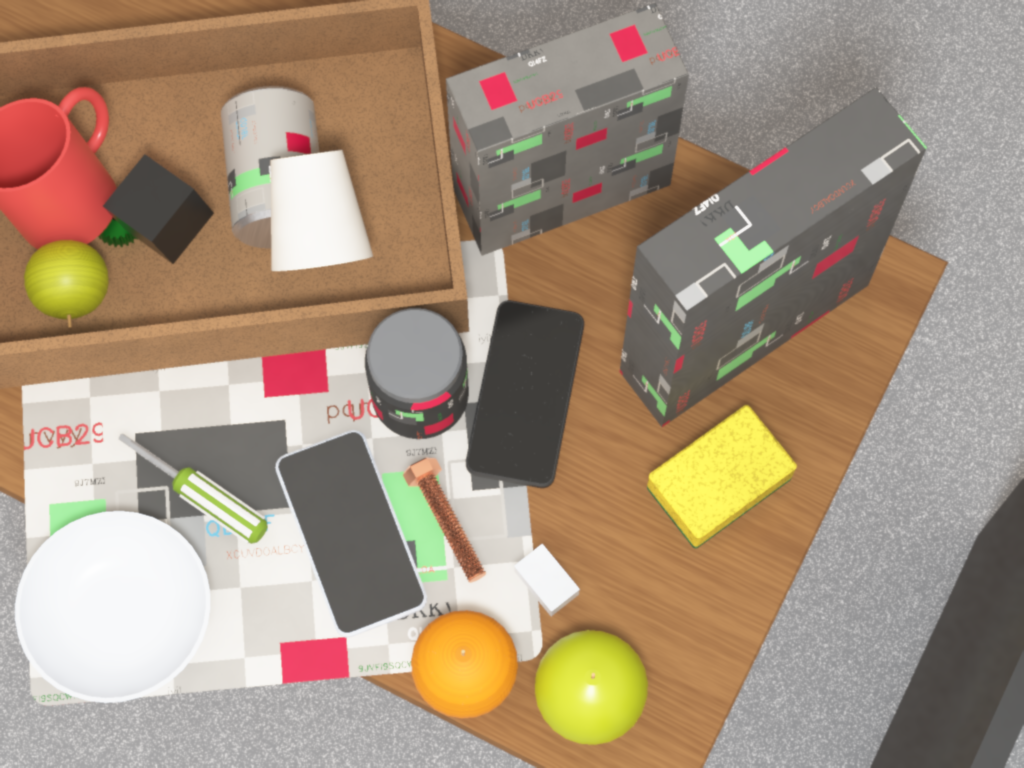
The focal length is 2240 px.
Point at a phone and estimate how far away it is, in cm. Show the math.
Position in the image: (351, 533)
Endpoints: (317, 443), (385, 623)
Span in the image = √((385 - 317)² + (623 - 443)²) = 192 px
True span ≈ 15.1 cm
Distance = focal length · true span / span in the image = 2240 · 15.1 / 192 = 176.2 cm
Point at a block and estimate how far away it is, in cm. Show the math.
Position in the image: (546, 580)
Endpoints: (527, 556), (566, 603)
Span in the image = √((566 - 527)² + (603 - 556)²) = 61 px
True span ≈ 4.6 cm
Distance = focal length · true span / span in the image = 2240 · 4.6 / 61 = 168.9 cm
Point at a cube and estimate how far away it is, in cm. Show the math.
Position in the image: (158, 209)
Endpoints: (123, 180), (194, 237)
Span in the image = √((194 - 123)² + (237 - 180)²) = 91 px
True span ≈ 7.0 cm
Distance = focal length · true span / span in the image = 2240 · 7.0 / 91 = 172.3 cm
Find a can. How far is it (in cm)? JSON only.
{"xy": [253, 147], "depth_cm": 173.2}
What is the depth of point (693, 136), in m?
2.514
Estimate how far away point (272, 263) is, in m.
1.684
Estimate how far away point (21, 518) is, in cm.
237.7
